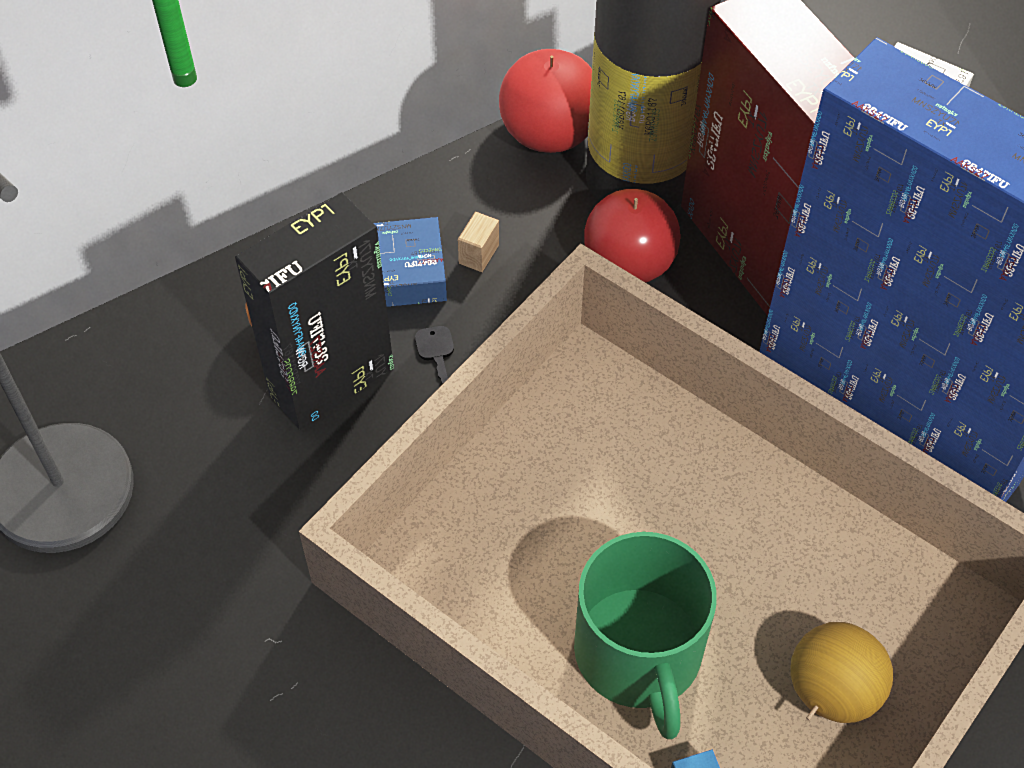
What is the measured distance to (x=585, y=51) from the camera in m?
1.53

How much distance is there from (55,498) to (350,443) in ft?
0.68

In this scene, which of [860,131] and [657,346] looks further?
[657,346]

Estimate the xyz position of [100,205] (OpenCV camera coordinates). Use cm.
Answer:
(-36.2, -15.7, 131.4)

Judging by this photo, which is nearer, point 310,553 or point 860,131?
point 860,131

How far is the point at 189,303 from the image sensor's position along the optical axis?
1.15 meters

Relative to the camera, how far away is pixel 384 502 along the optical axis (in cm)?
101.0

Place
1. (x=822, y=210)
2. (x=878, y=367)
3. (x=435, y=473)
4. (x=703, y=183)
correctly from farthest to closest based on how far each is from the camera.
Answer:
(x=703, y=183)
(x=435, y=473)
(x=878, y=367)
(x=822, y=210)

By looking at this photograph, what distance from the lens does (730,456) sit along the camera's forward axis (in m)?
1.07

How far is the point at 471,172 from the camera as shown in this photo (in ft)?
4.01

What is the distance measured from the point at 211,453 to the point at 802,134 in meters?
0.47

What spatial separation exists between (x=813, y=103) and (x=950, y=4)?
0.43 m

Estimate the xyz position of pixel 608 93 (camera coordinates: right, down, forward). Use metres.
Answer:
(0.071, -0.214, 1.102)

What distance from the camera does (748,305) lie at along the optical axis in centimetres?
114.8

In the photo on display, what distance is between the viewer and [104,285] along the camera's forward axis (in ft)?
4.57

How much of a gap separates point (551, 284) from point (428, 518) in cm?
18.7

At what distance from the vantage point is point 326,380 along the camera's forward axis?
41.89 inches
